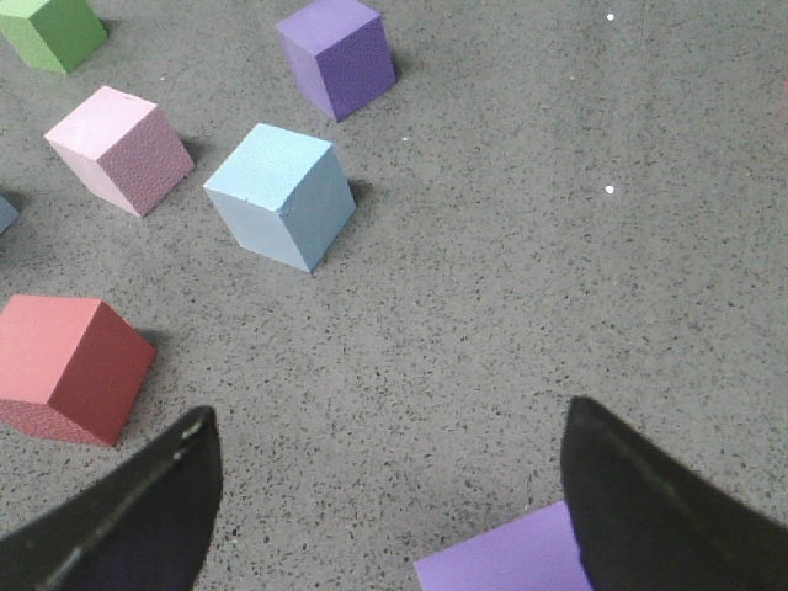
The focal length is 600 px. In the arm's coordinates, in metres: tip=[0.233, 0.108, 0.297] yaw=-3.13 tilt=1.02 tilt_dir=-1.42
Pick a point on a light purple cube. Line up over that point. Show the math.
Light purple cube: at (526, 554)
Going straight down, the gripper lands at: (491, 583)
Error right in the image ~ 0.014 m
Error up in the image ~ 0.009 m
Image right, in the arm's axes = (cos(yaw), sin(yaw)) = (cos(-3.13), sin(-3.13)) = (-1.000, -0.012)
Image up, in the arm's axes = (-sin(yaw), cos(yaw)) = (0.012, -1.000)
Move = error right * image right + error up * image up = 0.014 * (-1.000, -0.012) + 0.009 * (0.012, -1.000) = (-0.014, -0.009) m
New position = tip + move = (0.233, 0.108) + (-0.014, -0.009) = (0.219, 0.099) m
Length of the move = sqrt((-0.014)**2 + (-0.009)**2) = 0.017 m
Lined up before the move (within 0.02 m)? 0.017 < 0.02, so yes
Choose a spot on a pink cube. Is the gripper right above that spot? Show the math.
Pink cube: at (116, 140)
Going straight down, the gripper lands at: (491, 583)
Error right in the image ~ -0.218 m
Error up in the image ~ 0.279 m
Image right, in the arm's axes = (cos(yaw), sin(yaw)) = (cos(-3.13), sin(-3.13)) = (-1.000, -0.012)
Image up, in the arm's axes = (-sin(yaw), cos(yaw)) = (0.012, -1.000)
Move = error right * image right + error up * image up = -0.218 * (-1.000, -0.012) + 0.279 * (0.012, -1.000) = (0.221, -0.276) m
New position = tip + move = (0.233, 0.108) + (0.221, -0.276) = (0.454, -0.168) m
Length of the move = sqrt(0.221**2 + (-0.276)**2) = 0.354 m
Lined up (within 0.02 m)? 0.354 >= 0.02, so no
